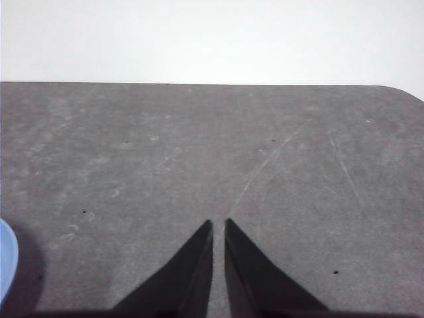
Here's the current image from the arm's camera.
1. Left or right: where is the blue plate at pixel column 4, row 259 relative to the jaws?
left
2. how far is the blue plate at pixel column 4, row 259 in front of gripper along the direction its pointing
92 millimeters
